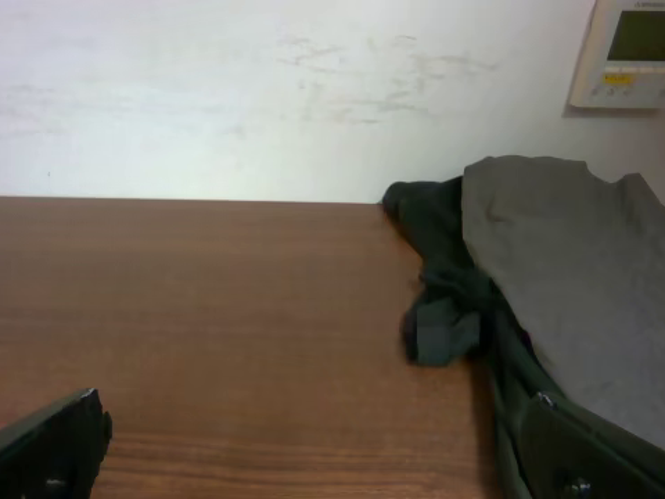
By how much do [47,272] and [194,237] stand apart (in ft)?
0.514

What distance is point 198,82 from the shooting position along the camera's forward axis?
54.5 centimetres

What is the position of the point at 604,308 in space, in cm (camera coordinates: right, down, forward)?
(21.1, 4.6, 35.6)

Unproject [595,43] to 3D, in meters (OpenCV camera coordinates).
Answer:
(0.306, -0.240, 0.532)

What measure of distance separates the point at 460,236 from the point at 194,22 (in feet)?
1.284

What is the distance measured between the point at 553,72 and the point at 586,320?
356 mm

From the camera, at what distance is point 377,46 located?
1.753ft

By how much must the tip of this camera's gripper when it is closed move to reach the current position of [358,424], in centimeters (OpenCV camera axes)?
(2.1, 8.4, 21.0)

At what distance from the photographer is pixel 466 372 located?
0.354 m

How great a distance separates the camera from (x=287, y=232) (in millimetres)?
549

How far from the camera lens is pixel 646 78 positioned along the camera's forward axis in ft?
1.818

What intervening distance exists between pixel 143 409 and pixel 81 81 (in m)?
0.434

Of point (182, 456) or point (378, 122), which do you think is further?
point (378, 122)

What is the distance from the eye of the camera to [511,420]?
0.284m

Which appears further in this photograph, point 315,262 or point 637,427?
point 315,262

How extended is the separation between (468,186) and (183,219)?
0.356 m

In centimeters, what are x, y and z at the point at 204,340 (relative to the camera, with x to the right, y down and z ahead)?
(-10.7, 7.6, 37.2)

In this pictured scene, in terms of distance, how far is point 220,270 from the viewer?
18.36 inches

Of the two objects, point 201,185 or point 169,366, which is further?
point 201,185

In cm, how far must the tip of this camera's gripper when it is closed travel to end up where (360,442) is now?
21.9

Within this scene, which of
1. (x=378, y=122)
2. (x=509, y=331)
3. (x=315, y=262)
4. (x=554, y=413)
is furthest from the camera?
(x=378, y=122)

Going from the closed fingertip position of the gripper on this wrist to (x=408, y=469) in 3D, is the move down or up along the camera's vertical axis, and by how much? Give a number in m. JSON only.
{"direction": "down", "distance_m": 0.100}

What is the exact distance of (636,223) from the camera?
0.468 meters

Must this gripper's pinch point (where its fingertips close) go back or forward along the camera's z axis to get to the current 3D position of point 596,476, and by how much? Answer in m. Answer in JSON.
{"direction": "back", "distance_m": 0.021}

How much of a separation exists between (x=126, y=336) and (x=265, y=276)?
0.478 feet

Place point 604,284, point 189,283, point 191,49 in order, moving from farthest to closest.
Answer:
1. point 191,49
2. point 189,283
3. point 604,284

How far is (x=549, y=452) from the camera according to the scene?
8.7 centimetres
